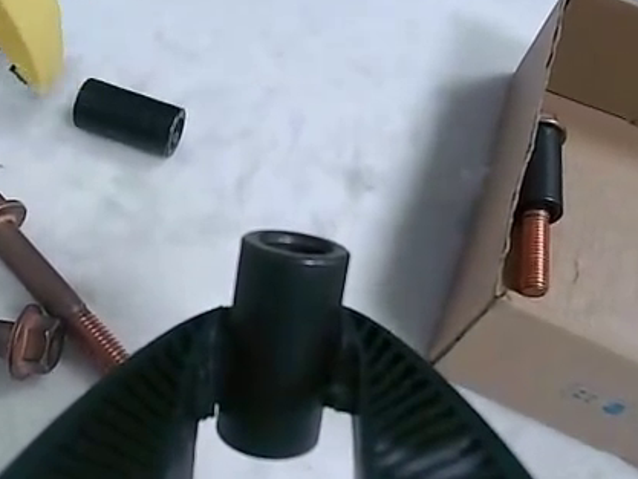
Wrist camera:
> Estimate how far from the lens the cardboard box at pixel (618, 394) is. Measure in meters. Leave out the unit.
0.184
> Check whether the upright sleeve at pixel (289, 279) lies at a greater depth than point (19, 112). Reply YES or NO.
NO.
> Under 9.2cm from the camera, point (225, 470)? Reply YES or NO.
NO.
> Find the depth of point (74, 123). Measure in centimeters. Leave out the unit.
23.6
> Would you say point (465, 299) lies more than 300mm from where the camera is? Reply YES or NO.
NO.
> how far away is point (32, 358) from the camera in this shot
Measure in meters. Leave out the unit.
0.181
